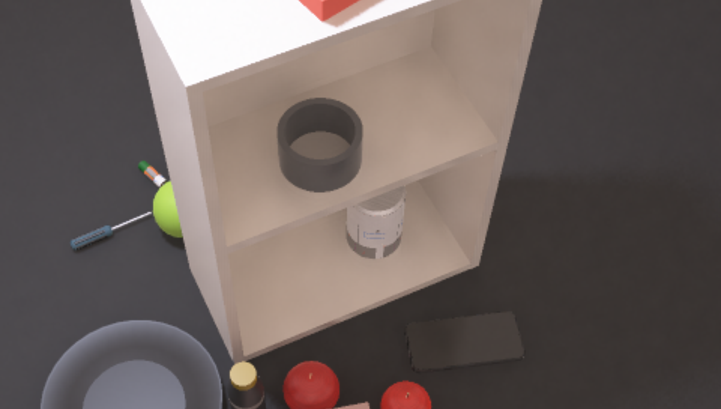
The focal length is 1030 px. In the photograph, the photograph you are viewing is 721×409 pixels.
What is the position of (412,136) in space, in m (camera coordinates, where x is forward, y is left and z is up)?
(1.162, -0.057, 0.076)

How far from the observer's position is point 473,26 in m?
1.11

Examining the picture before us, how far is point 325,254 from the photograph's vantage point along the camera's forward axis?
54.06 inches

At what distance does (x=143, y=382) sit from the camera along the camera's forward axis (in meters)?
1.27

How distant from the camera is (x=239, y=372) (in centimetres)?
115.5

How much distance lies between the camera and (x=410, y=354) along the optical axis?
1299 mm

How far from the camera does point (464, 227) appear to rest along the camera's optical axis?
1.34 metres

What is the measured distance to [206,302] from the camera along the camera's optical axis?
4.376ft

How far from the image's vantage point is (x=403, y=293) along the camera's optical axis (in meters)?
1.35

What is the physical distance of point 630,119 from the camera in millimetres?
1536
